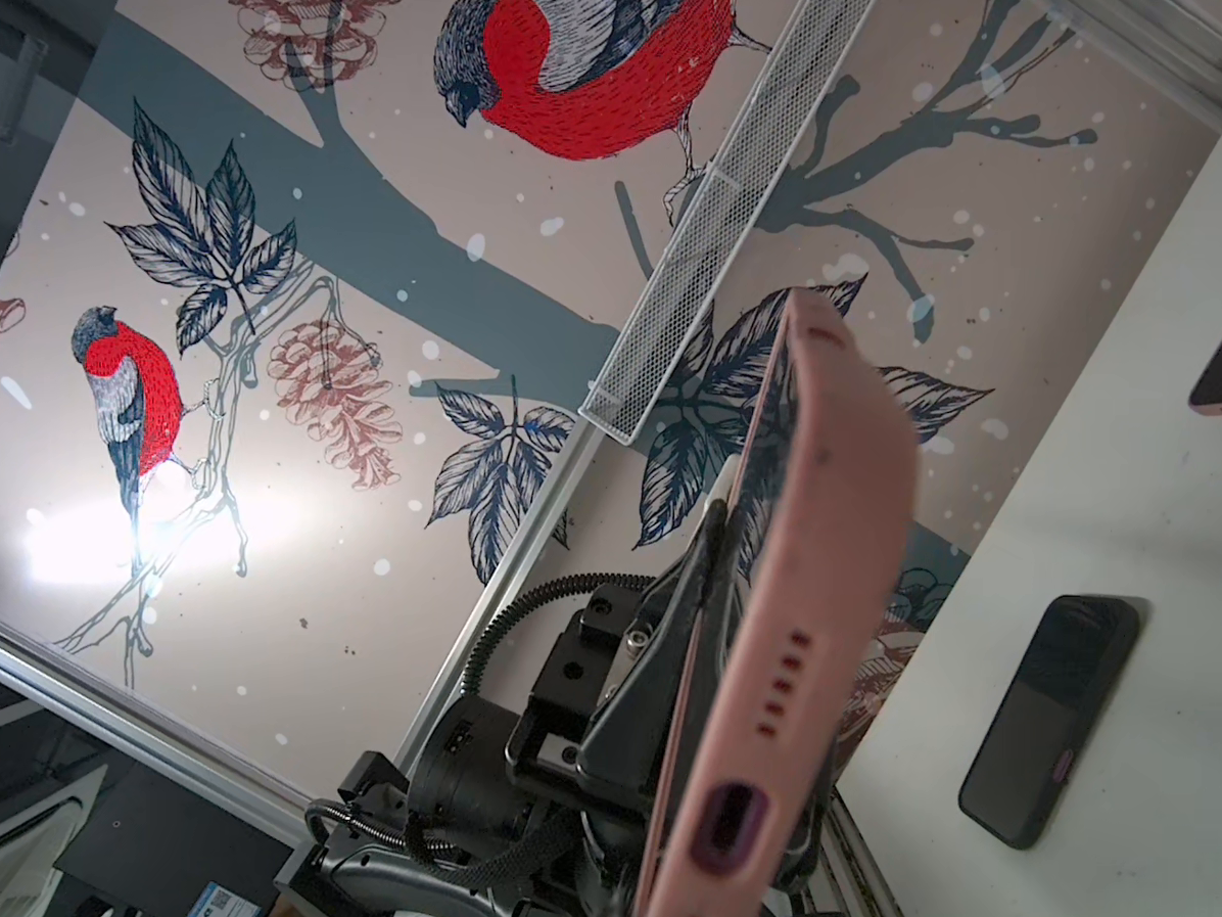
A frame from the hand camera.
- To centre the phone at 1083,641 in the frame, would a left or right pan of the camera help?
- right
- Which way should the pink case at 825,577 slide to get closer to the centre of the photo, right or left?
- left
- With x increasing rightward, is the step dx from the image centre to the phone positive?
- yes
